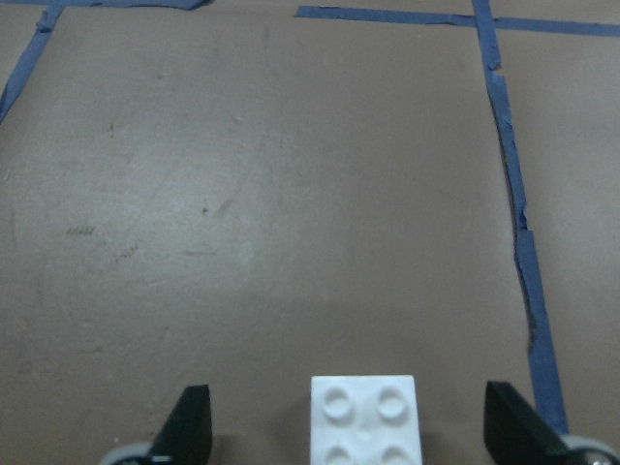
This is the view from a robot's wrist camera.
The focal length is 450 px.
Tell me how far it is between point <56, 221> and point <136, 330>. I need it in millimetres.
62 millimetres

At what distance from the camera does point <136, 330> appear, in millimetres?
166 millimetres

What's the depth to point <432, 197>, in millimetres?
195 millimetres

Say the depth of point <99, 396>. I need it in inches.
6.1 inches

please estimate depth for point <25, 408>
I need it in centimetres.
15.2 centimetres

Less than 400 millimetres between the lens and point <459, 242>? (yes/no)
Yes

